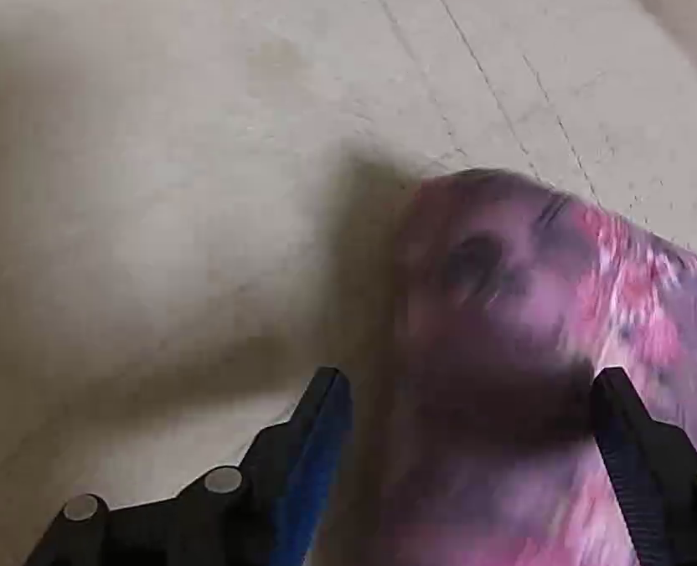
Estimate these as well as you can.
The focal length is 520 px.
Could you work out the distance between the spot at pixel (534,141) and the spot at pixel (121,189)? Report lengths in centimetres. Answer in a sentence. I get 19.1 cm.
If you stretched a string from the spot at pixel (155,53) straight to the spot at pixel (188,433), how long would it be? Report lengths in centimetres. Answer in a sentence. My estimate is 12.7 cm.
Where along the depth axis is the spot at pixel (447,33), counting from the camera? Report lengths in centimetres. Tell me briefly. Roughly 22.9 cm.
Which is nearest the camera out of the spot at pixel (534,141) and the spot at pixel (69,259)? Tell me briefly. The spot at pixel (69,259), it seems.
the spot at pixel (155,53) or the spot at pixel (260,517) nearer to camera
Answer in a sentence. That's the spot at pixel (260,517).
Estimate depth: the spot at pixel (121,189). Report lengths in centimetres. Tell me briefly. Somewhere near 15.3 cm.
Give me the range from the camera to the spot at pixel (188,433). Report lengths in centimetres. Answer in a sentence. It's roughly 14.7 cm from the lens.
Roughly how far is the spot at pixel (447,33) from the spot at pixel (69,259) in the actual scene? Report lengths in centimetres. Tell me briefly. About 19.6 cm.
